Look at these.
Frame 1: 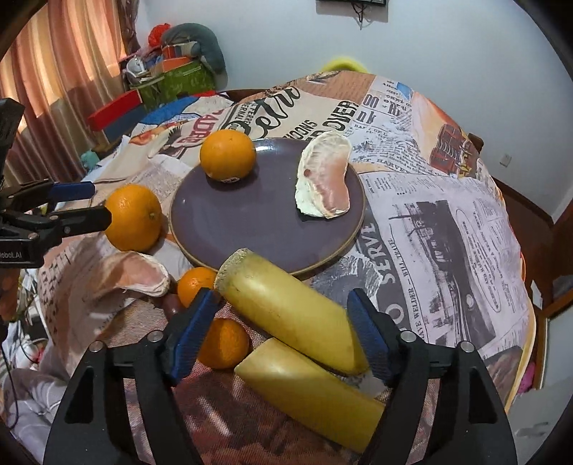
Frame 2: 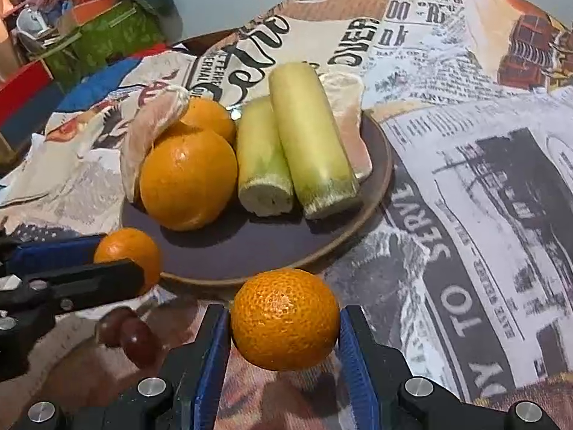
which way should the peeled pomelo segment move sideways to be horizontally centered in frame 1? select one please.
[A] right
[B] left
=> [A]
